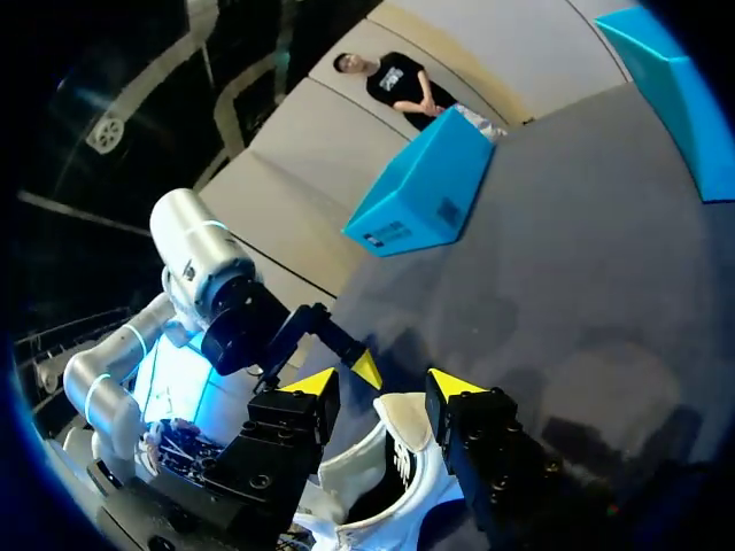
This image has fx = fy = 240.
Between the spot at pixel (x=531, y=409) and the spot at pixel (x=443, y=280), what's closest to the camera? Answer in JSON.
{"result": "spot at pixel (x=531, y=409)"}

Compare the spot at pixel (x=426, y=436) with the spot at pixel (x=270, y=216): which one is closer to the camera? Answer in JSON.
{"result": "spot at pixel (x=426, y=436)"}

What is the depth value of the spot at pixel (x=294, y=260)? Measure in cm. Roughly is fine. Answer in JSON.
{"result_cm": 158}

